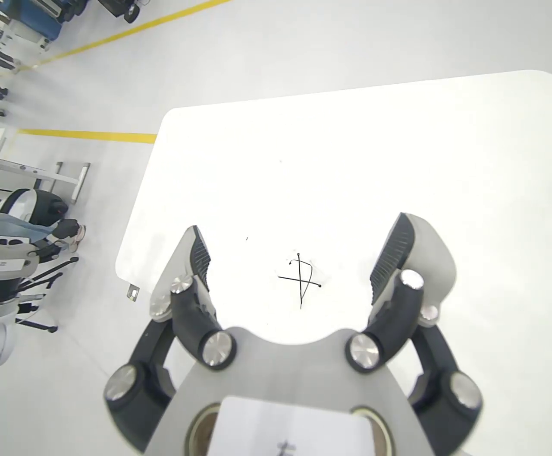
[request] In the actual world, pixel (367, 257) is how far from pixel (106, 229) (inches)?
[reply] about 96.9 in
[request] From pixel (365, 410), how far is pixel (349, 188) (inches)?
[reply] about 14.8 in
[request] Pixel (349, 188) is it farther from camera than pixel (322, 84)?
[reply] nope
[request] what is distance of pixel (106, 229) to the camera
Use inches.
[reply] about 73.5 in
[request] depth from camera for pixel (367, 257)
Use inches.
[reply] about 14.1 in
[request] Of the two, pixel (462, 25) and pixel (365, 410), which is closest to the camera?
[reply] pixel (365, 410)
[request] So is pixel (288, 409) further from the camera than 0.73 in, would you say?
[reply] yep
